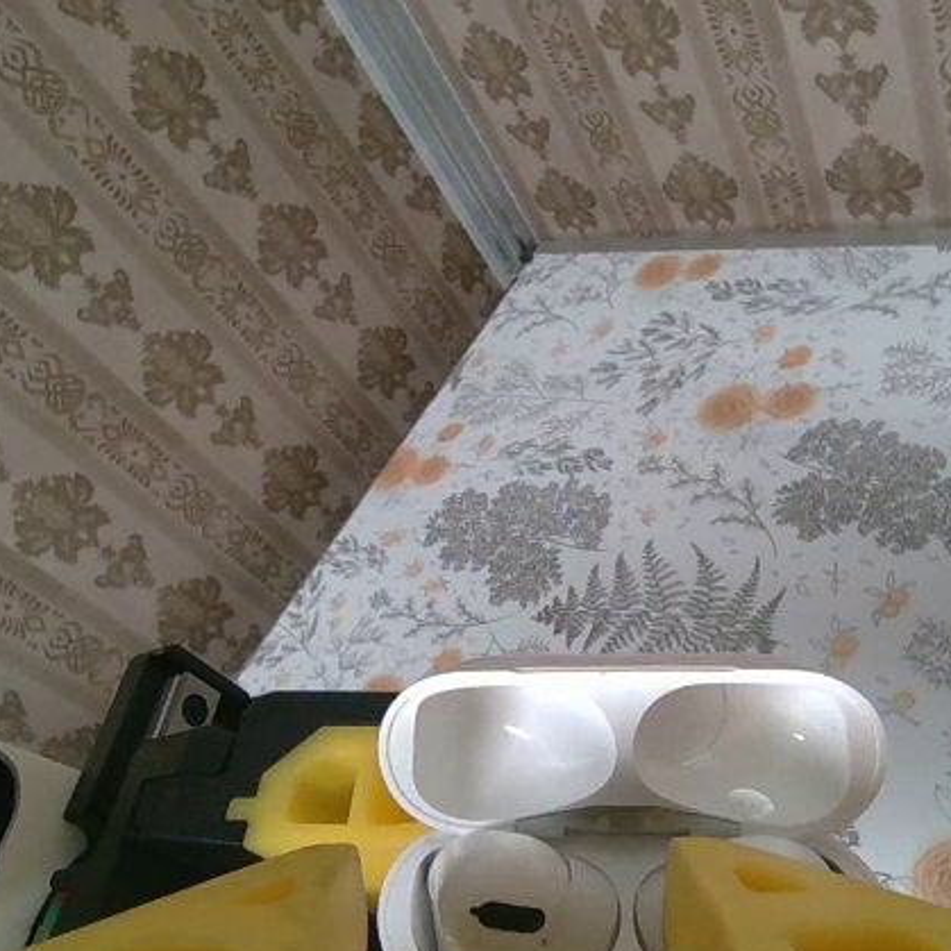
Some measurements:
For this image, determine the depth of the charging case at [604, 759].
10.3 cm
Is the charging case at [604, 759] left or right of the gripper, and by how much?
right by 1.1 cm
Which direction along each gripper axis, and how far, to get the fingertips on the white earbud at [520, 906]?
right by 0.1 cm, down by 0.8 cm and forward by 0.4 cm
